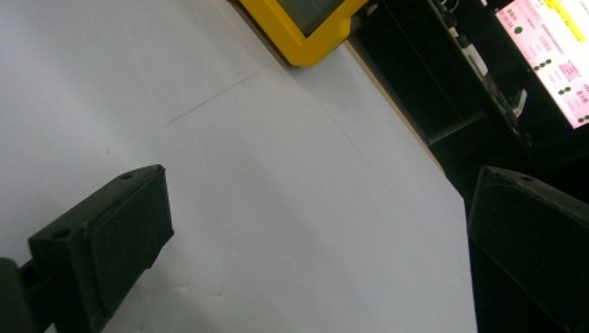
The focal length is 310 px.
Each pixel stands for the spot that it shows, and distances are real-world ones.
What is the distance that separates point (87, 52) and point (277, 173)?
0.10 meters

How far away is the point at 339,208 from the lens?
7.98 inches

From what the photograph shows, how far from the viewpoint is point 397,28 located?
137.0cm

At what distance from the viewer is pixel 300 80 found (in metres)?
0.24

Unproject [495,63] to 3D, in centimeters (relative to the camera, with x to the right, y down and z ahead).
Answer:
(82.0, -41.9, 124.0)

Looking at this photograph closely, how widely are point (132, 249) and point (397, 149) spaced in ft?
0.97

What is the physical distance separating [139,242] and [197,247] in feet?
0.17

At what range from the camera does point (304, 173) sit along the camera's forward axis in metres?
0.19

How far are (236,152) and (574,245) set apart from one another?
13.4 centimetres

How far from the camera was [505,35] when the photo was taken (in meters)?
1.20

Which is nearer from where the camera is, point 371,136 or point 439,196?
point 371,136

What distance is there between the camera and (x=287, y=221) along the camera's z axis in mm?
164

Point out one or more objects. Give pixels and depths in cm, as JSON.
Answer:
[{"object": "case", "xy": [305, 25], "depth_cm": 22.1}, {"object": "lit pink screen", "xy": [550, 47], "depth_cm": 113.0}]

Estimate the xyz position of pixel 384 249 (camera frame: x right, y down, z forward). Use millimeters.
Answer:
(64, 59, 218)

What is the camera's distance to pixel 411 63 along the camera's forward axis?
4.556 ft

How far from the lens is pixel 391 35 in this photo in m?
1.39

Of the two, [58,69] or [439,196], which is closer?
[58,69]

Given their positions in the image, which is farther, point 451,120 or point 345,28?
point 451,120
